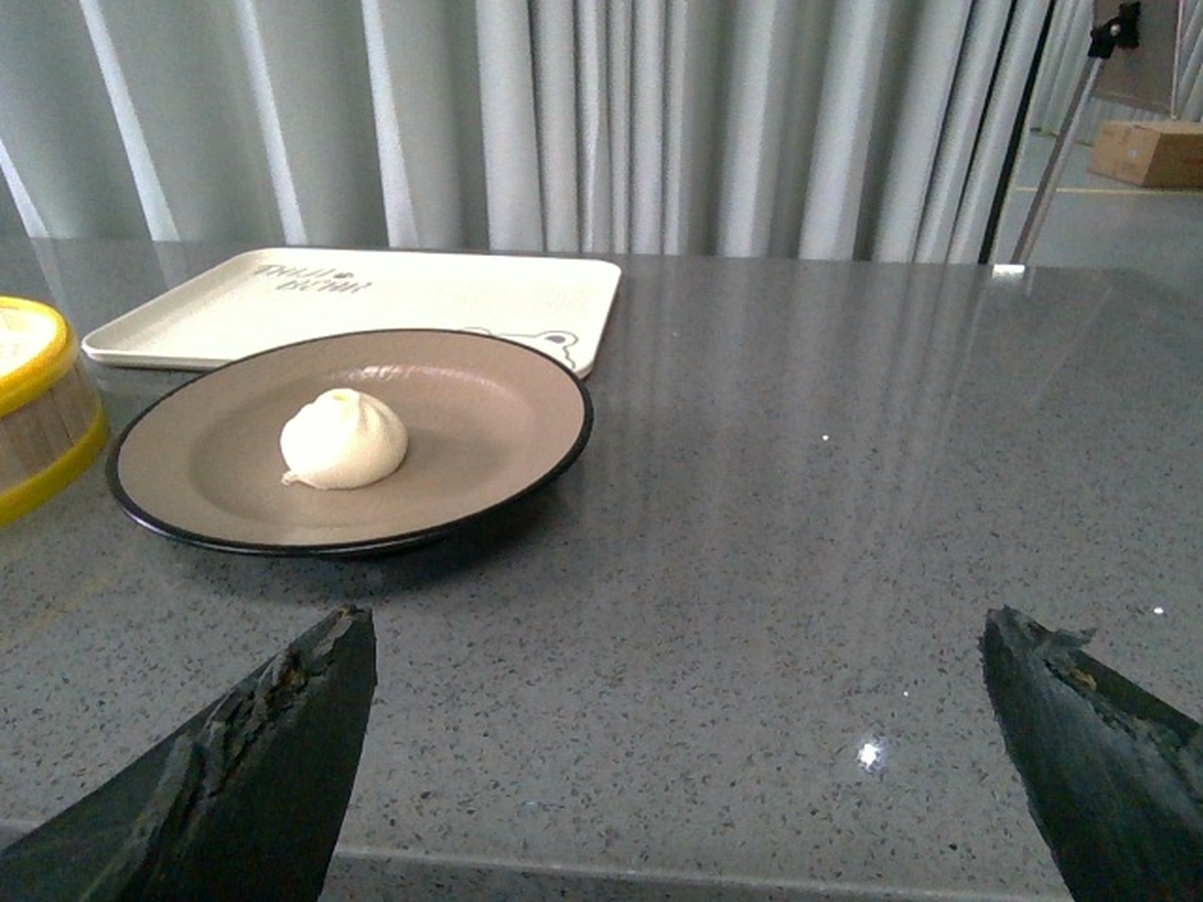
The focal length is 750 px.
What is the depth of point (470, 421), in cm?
41.7
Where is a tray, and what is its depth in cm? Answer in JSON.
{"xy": [269, 299], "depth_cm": 65.8}
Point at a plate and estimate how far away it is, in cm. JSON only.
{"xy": [499, 418], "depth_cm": 41.5}
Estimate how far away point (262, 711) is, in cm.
7.6
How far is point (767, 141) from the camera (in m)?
0.74
